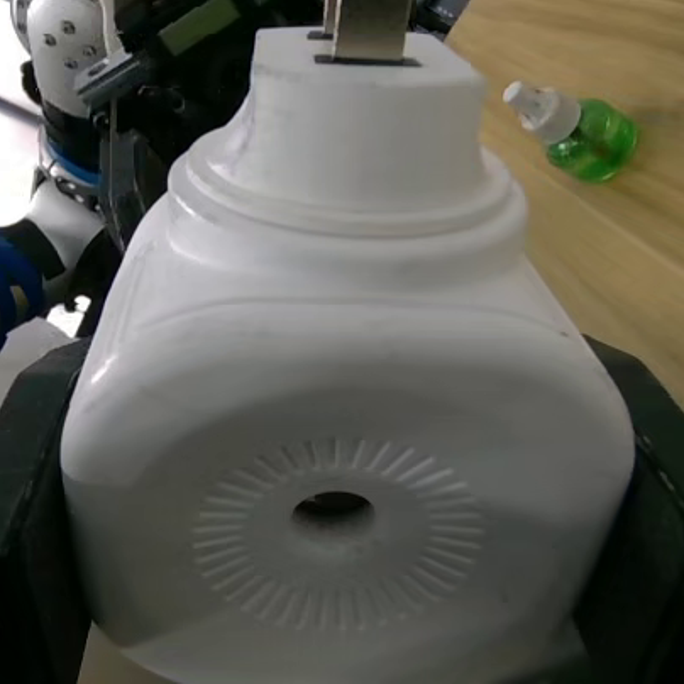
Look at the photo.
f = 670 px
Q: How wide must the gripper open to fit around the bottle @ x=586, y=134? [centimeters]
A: 3.9 centimeters or so.
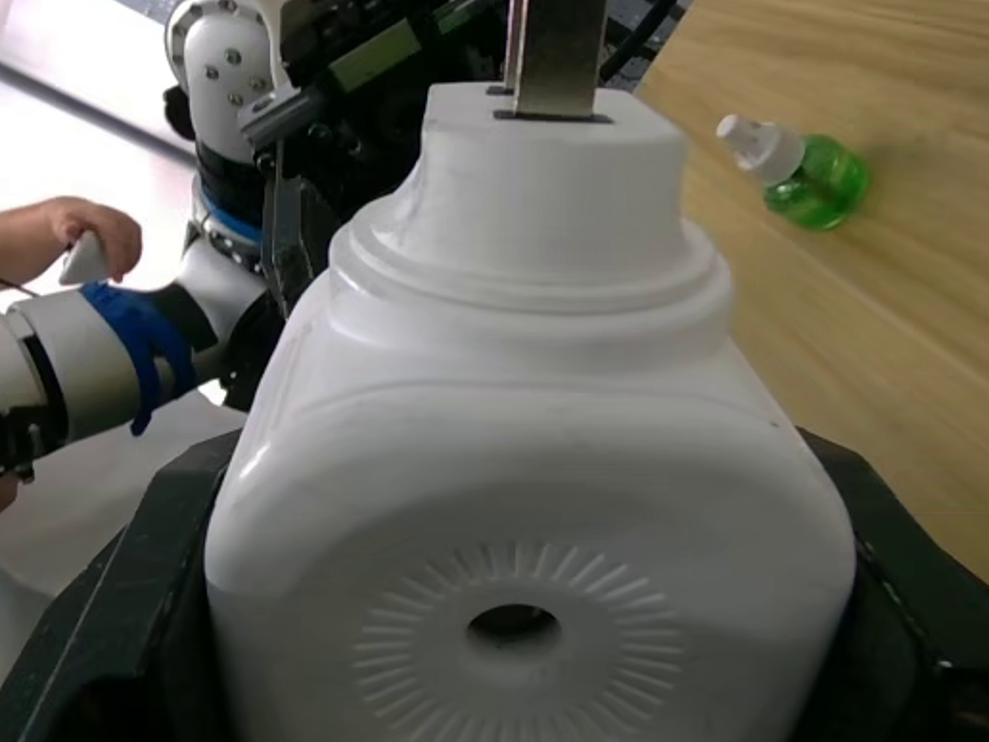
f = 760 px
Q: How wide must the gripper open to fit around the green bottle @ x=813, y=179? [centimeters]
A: 3.7 centimeters or so.
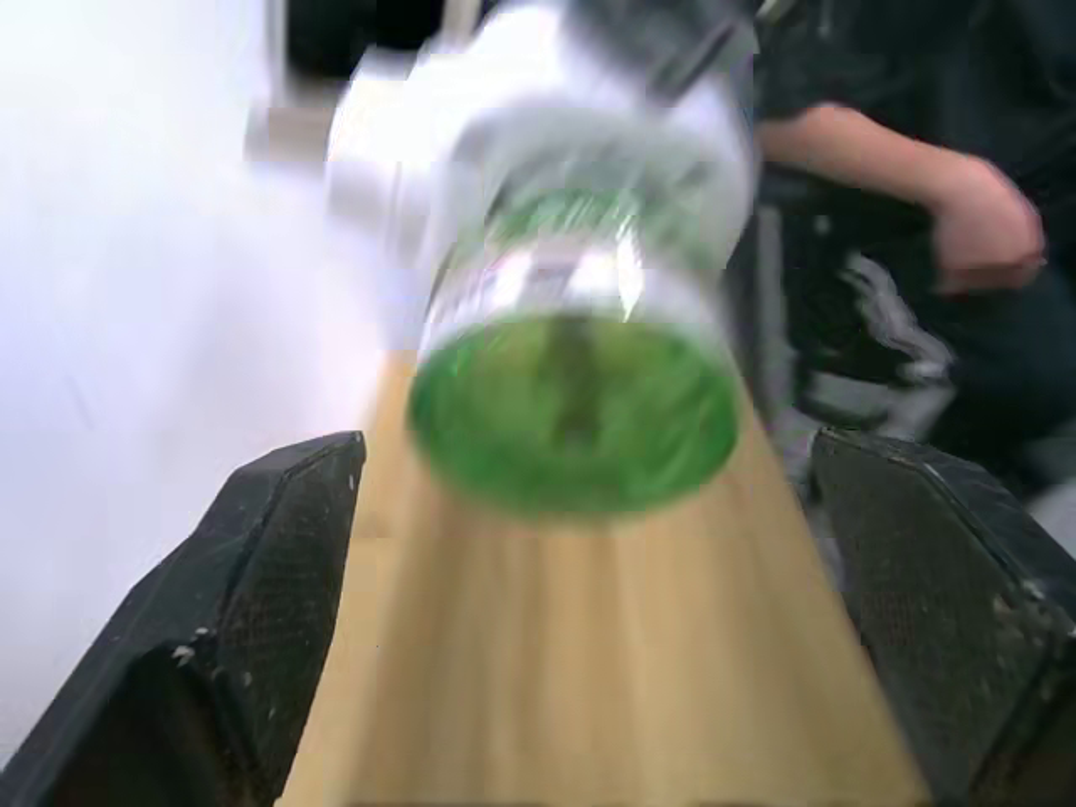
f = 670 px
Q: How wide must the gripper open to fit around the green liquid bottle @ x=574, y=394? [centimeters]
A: 4.5 centimeters or so.
